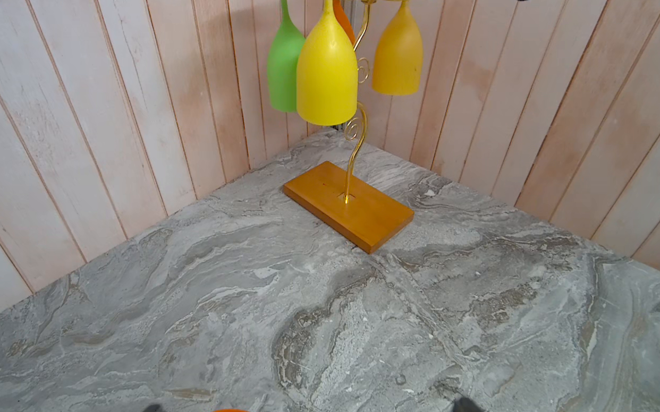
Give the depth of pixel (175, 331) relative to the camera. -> 45.1 centimeters
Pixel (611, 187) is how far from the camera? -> 64.9 centimeters
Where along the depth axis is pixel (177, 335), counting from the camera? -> 44.7 centimeters
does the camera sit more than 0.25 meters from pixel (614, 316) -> Yes
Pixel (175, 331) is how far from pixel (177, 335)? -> 0.8 centimeters
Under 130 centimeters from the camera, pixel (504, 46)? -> Yes
